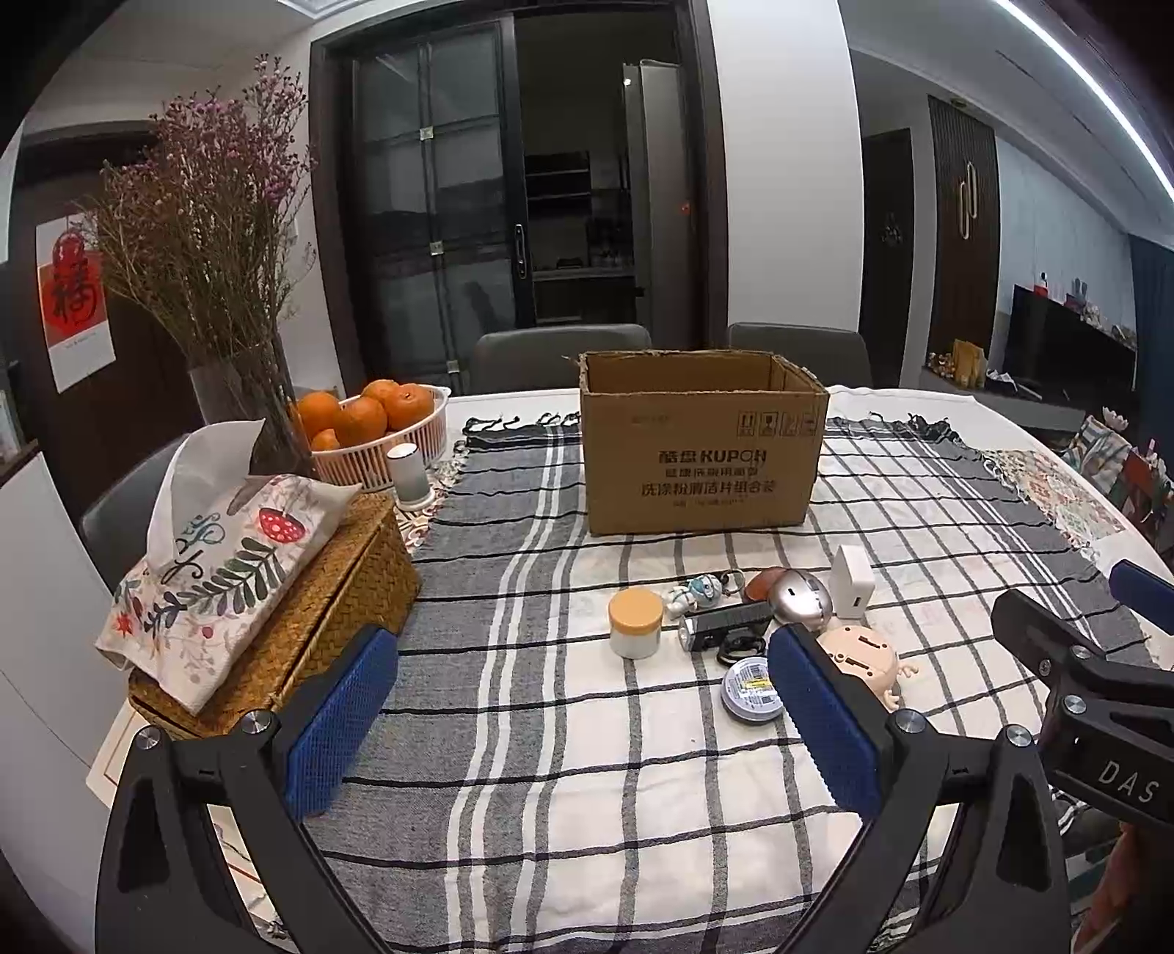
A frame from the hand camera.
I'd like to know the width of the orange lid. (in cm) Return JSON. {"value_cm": 3.9}
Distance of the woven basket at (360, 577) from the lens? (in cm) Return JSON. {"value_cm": 29.5}
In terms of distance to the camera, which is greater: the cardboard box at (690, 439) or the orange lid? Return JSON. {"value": "cardboard box"}
